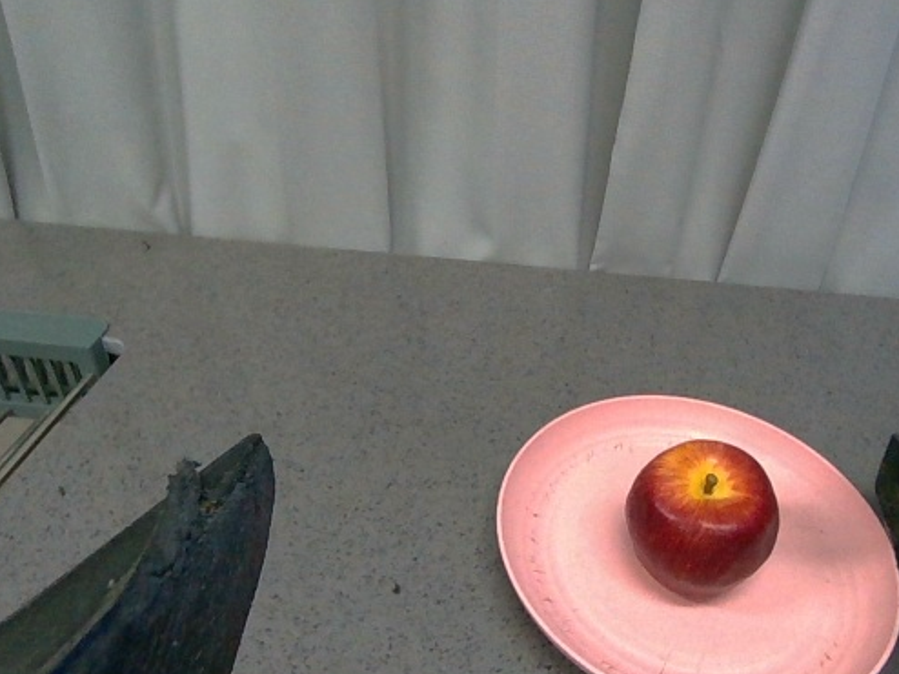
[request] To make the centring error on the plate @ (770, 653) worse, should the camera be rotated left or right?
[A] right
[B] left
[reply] [B] left
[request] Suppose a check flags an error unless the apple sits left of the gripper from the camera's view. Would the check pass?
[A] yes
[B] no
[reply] [B] no
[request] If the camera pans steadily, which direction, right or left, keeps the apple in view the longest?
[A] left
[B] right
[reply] [B] right
